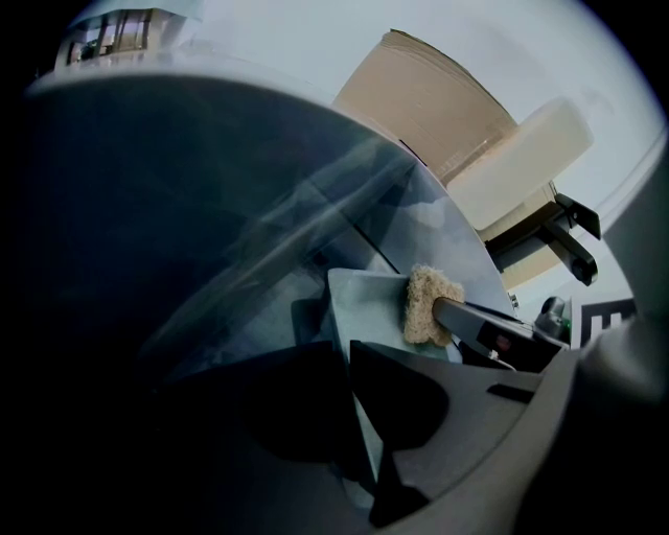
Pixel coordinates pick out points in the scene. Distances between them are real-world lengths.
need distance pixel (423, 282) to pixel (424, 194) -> 109mm.
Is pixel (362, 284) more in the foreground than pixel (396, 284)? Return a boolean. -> True
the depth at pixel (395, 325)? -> 184mm.
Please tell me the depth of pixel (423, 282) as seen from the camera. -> 163mm.
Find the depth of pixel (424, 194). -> 173mm.
